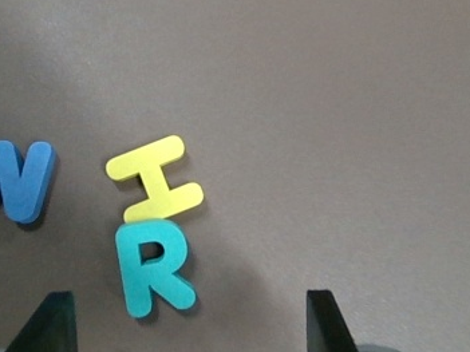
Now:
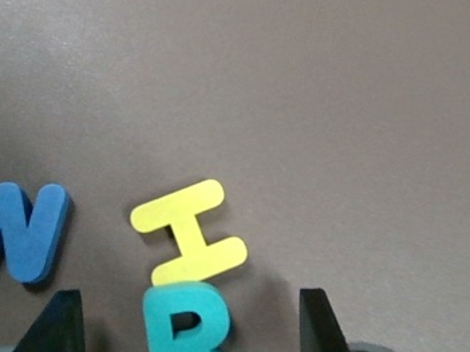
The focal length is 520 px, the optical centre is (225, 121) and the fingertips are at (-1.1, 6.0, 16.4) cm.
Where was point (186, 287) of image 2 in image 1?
[152, 223]
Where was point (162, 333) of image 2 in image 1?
[132, 260]
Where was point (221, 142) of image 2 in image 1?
[183, 105]
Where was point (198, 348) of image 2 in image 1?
[162, 271]
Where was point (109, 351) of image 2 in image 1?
[88, 276]
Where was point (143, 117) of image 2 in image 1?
[117, 85]
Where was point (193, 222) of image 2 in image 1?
[158, 171]
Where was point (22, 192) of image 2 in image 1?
[15, 148]
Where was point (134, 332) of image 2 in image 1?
[108, 259]
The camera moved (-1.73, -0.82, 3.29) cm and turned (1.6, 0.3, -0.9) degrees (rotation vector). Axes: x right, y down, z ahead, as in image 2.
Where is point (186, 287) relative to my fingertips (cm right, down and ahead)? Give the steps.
Match in image 1: (152, 223)
Lens distortion: small
Corrected for the turn = (152, 223) rotated by (-1.6, -0.3, 0.9) degrees = (147, 237)
Shift in y = 237 - 287 = -50 px
Pixels from centre = 237 - 121 = 116 px
Depth = (focal length * move down - pixels from centre * move ahead) / shift = (520 * (-0.82) - 116 * 3.29) / (-50) = (-426.4 - 381.64) / (-50) = -808.04 / (-50) = 16.2 cm
Right of the camera = (x - centre x) * depth / focal length = (186 - 225) * 16.2 / 520 = -1.2 cm
Down from the camera = (y - centre y) * depth / focal length = (287 - 121) * 16.2 / 520 = 5.2 cm
Offset = (right, down, depth) - fingertips = (-1.2, 5.2, 16.2) - (-1.1, 6.0, 16.4) = (-0.1, -0.8, -0.2) cm
Would the fingertips close on that exact spot? yes
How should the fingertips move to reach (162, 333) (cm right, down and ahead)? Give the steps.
Match in image 1: (132, 260)
Lens distortion: small
Corrected for the turn = (132, 260) rotated by (-1.6, -0.3, 0.9) degrees = (126, 274)
Shift in y = 274 - 333 = -59 px
Pixels from centre = 274 - 121 = 153 px
Depth = (focal length * move down - pixels from centre * move ahead) / shift = (520 * (-0.82) - 153 * 3.29) / (-59) = (-426.4 - 503.37) / (-59) = -929.77 / (-59) = 15.8 cm
Right of the camera = (x - centre x) * depth / focal length = (162 - 225) * 15.8 / 520 = -1.9 cm
Down from the camera = (y - centre y) * depth / focal length = (333 - 121) * 15.8 / 520 = 6.4 cm
Offset = (right, down, depth) - fingertips = (-1.9, 6.4, 15.8) - (-1.1, 6.0, 16.4) = (-0.8, 0.4, -0.6) cm
Would the fingertips close on that exact spot? yes
